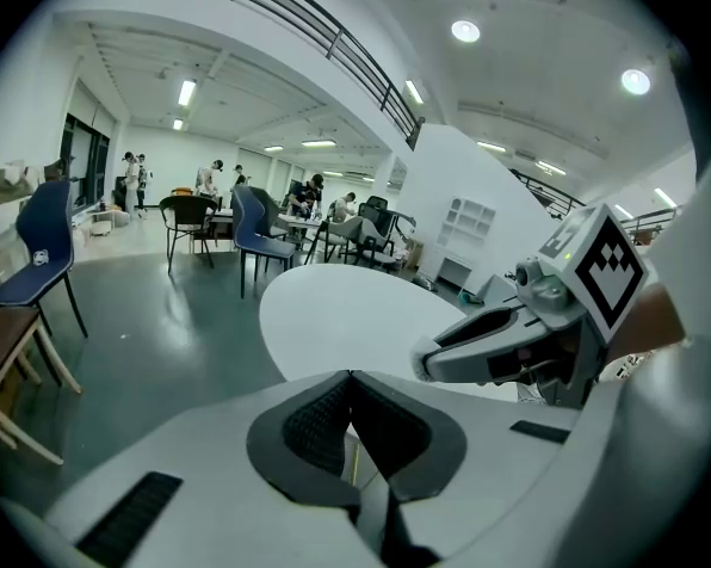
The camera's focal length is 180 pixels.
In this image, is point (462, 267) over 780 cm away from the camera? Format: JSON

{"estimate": false}

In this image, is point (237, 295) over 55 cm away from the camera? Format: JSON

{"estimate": true}

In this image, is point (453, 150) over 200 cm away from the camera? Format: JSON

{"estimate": true}

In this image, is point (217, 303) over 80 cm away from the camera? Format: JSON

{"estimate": true}

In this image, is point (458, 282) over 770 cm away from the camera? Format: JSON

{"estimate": false}

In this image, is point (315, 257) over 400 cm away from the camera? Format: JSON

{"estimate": false}

